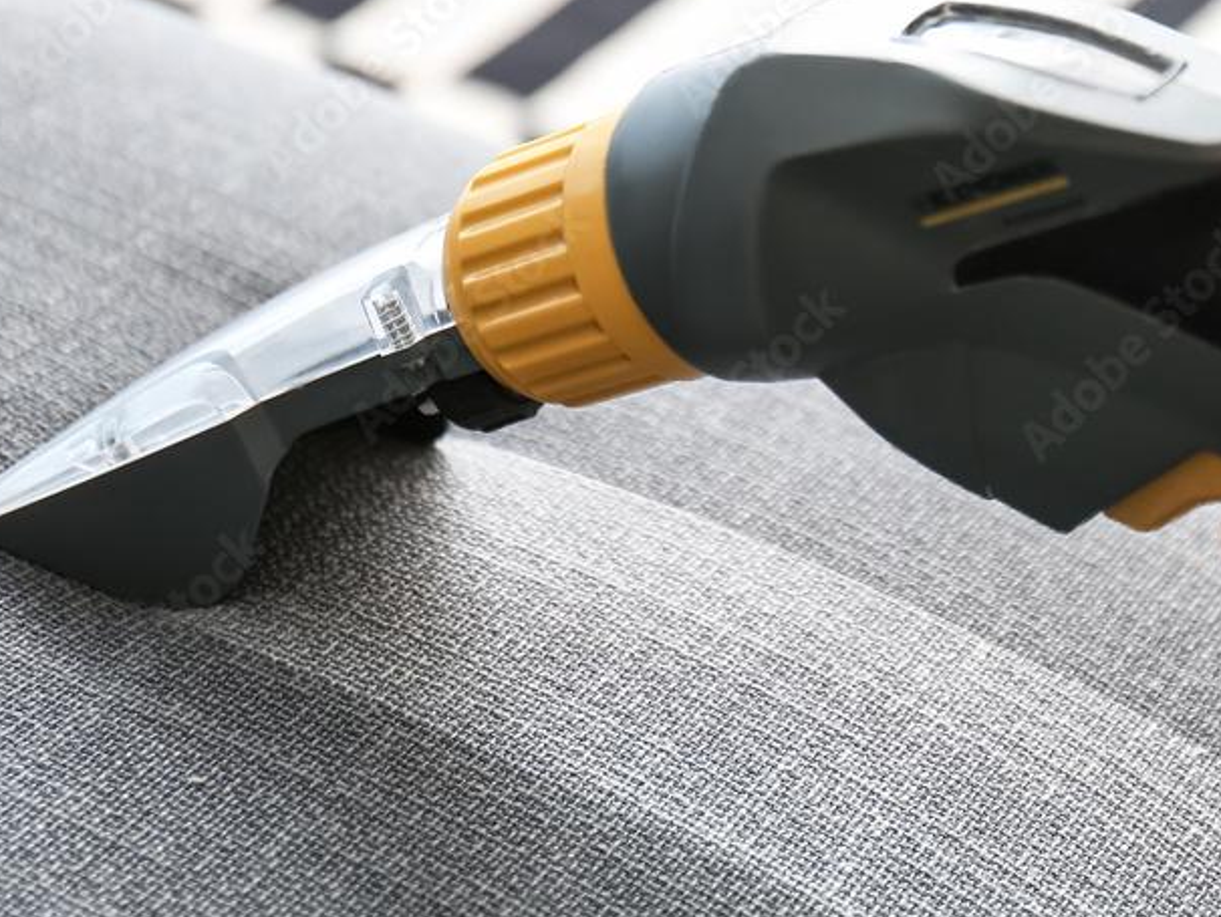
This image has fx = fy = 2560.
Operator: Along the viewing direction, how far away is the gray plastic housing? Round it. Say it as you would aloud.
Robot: fifty centimetres
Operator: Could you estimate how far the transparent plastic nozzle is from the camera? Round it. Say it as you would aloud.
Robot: fifty-six centimetres
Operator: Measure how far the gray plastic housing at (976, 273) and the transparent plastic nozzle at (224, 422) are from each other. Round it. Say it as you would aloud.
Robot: eighteen centimetres
